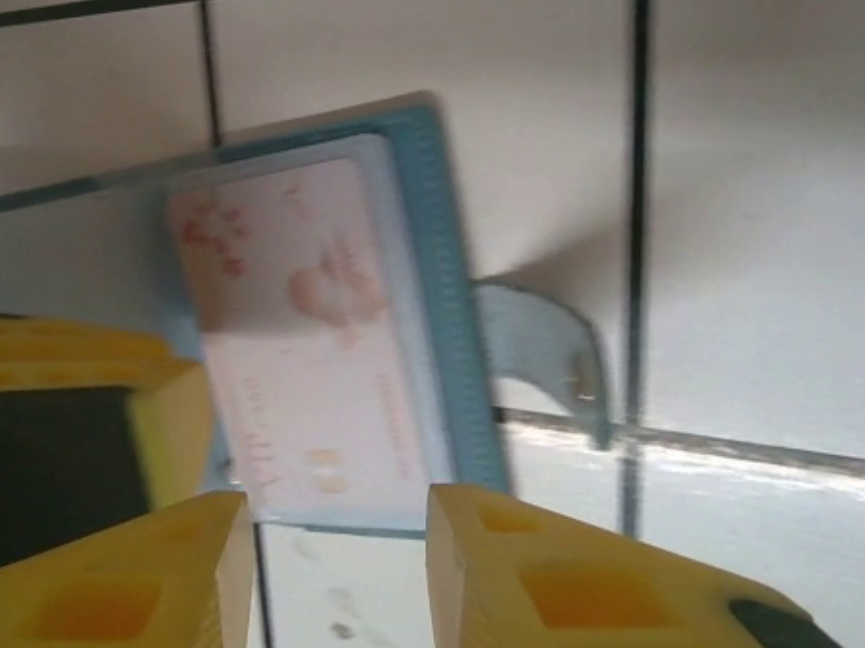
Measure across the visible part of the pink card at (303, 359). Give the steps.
Actual size ≈ 9.1 cm
Endpoints: (262, 175), (341, 522)
Apparent size = √((341 - 262)² + (522 - 175)²) = 356 px
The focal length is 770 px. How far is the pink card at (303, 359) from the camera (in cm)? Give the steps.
Depth = focal length × actual size / apparent size = 770 × 9.1 / 356 = 19.7 cm
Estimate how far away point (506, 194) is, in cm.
16.2
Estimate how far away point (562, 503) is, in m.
0.17
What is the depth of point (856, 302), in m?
0.14
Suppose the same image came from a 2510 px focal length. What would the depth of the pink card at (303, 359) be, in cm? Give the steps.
Depth = focal length × actual size / apparent size = 2510 × 9.1 / 356 = 64.2 cm
